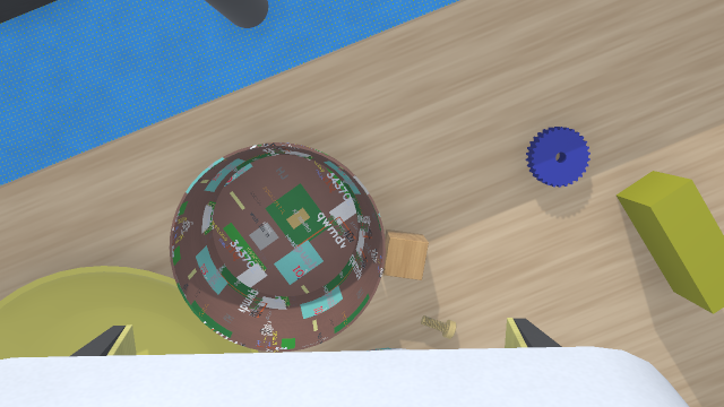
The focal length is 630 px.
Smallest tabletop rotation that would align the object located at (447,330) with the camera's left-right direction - 21°
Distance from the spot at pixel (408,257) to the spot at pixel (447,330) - 7.8 cm
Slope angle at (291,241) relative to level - 0°
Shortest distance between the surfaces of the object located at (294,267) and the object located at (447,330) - 7.2 cm
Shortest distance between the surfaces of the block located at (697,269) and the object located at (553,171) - 3.9 cm
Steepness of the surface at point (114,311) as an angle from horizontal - 3°
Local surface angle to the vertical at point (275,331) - 8°
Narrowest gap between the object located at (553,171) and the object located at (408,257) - 10.0 cm
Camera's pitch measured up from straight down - 10°
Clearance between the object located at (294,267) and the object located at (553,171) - 13.5 cm
